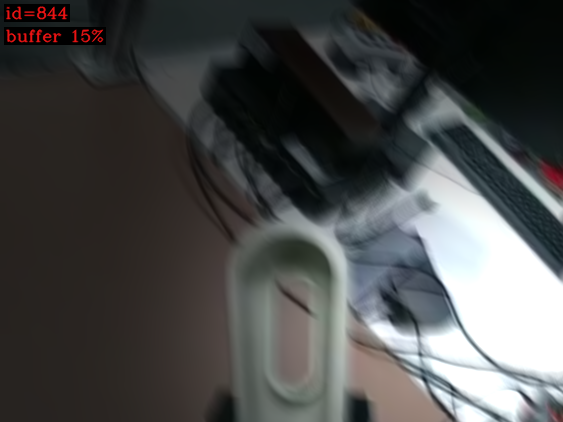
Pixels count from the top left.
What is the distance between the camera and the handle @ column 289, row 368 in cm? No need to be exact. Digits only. 57
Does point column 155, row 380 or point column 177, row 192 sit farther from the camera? point column 177, row 192
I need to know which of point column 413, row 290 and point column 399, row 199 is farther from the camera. point column 399, row 199
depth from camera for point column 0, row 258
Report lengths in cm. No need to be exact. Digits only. 52
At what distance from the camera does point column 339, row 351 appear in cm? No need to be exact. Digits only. 13
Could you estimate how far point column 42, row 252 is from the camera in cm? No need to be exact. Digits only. 54
